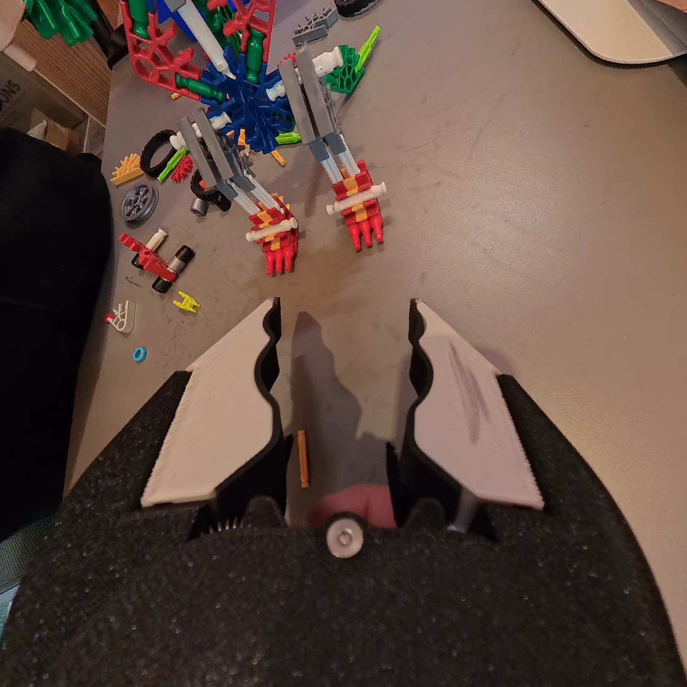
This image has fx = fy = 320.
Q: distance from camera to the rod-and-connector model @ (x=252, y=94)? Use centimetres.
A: Approx. 12.9 cm.
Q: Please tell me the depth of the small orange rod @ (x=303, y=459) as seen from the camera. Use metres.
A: Approx. 0.153 m.
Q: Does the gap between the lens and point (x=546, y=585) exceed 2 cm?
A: Yes.
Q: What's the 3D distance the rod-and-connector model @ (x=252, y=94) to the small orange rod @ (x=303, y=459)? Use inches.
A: Approx. 6.4 in.
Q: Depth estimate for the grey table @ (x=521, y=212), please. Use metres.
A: Approx. 0.146 m.
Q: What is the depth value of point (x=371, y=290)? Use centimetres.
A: Approx. 16.6 cm.
